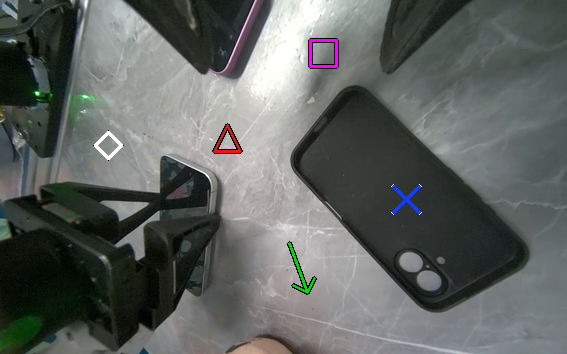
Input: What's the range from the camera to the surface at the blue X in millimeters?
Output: 140
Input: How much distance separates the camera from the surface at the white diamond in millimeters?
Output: 237
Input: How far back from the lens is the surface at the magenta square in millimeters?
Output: 137
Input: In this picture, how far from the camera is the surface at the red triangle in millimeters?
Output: 179
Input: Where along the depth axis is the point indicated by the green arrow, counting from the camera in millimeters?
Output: 188
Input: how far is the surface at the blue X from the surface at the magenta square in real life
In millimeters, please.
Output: 112
